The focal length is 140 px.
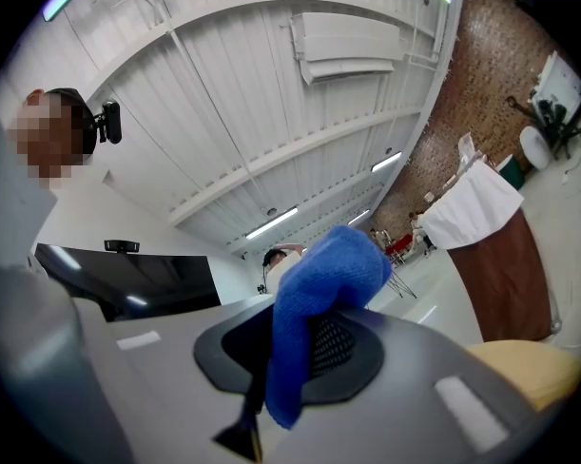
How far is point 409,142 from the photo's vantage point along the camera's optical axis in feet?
9.457

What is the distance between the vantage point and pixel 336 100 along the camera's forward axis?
5.226ft

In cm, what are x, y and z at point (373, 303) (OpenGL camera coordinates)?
(170.5, -150.9, -256.7)

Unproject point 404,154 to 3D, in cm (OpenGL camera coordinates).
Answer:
(341.2, 229.4, -324.7)

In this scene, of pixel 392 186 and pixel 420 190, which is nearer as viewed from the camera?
pixel 420 190

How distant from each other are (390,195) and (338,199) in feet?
7.866

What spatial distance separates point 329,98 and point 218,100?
1.496 meters

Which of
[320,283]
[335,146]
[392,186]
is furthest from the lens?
[392,186]

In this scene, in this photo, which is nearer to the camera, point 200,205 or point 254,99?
point 254,99

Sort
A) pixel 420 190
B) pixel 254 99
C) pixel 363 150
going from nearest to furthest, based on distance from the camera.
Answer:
pixel 254 99, pixel 363 150, pixel 420 190

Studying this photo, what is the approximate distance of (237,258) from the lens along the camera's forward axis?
3.766m

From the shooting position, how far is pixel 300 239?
475.0cm

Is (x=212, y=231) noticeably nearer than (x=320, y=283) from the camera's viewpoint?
No

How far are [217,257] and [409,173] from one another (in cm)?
574.4

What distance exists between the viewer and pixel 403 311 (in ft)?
5.494

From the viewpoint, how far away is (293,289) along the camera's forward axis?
0.078 metres

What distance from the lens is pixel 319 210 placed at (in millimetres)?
4185

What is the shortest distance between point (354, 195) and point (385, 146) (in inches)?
71.50

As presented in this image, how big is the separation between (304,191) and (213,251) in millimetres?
2377

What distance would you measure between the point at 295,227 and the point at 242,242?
1663mm

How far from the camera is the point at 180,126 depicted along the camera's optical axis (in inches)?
42.97

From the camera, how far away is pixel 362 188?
4328mm

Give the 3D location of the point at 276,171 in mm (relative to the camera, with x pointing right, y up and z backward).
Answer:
(-248, 1035, -2331)
